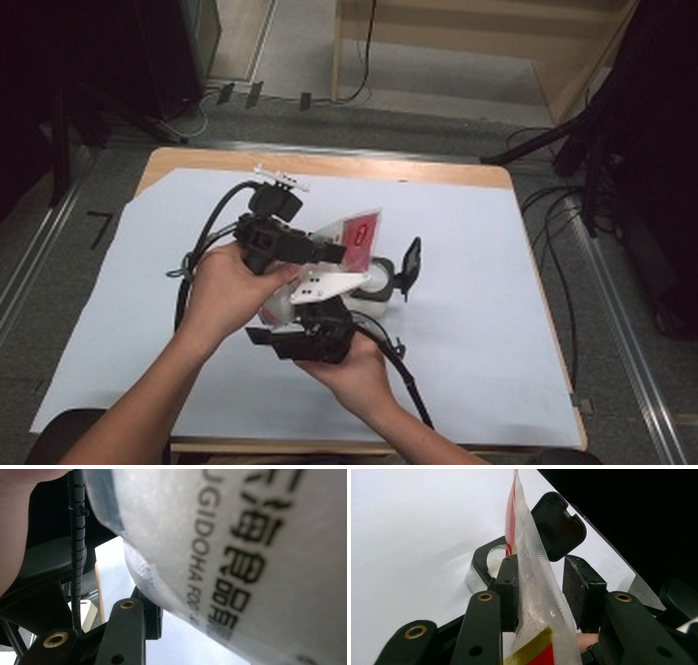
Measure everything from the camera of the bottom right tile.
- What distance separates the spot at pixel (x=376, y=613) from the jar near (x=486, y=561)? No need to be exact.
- 153 millimetres
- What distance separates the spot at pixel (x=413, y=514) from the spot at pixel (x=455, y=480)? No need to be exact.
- 115 millimetres
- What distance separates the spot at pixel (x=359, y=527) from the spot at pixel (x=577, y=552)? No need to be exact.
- 389 millimetres
